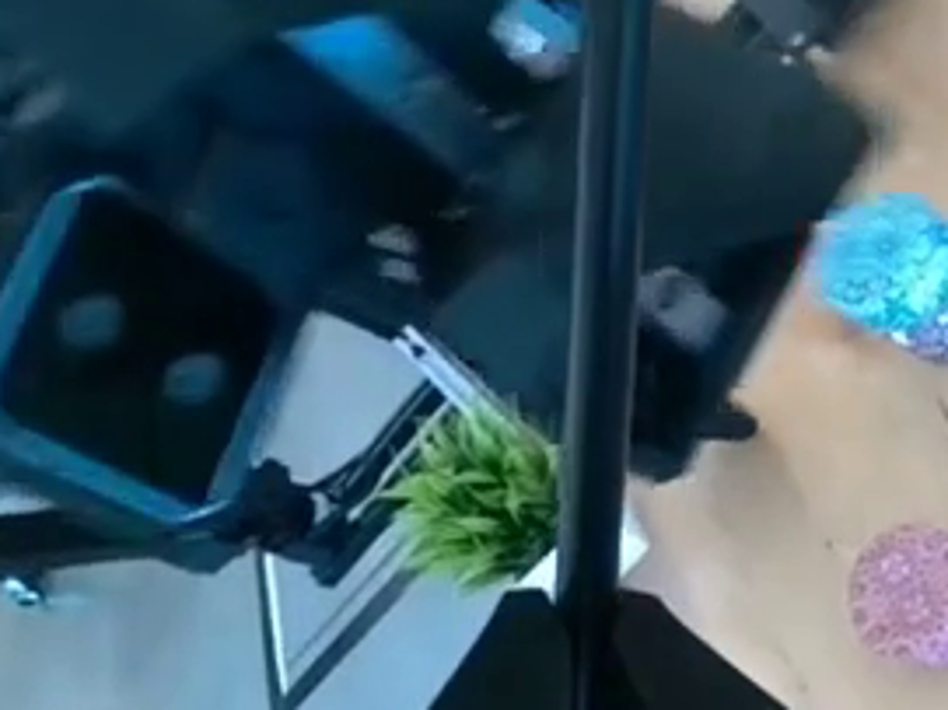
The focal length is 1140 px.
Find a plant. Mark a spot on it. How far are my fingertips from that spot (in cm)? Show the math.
Where the fingertips would meet: at (591, 645), depth ≈ 10.9 cm
Plant: at (474, 491), depth ≈ 64.5 cm
Ahead = object depth - fingertip depth = 64.5 - 10.9 = 53.6 cm
Right of the fingertips ≈ -1.5 cm
Down from the fingertips ≈ 0.4 cm
Total distance = √(ahead² + right² + down²) = √(53.6² + (-1.5)² + 0.4²) = 53.6 cm
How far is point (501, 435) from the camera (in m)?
0.658
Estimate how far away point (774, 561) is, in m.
0.623
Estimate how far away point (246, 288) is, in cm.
17.9
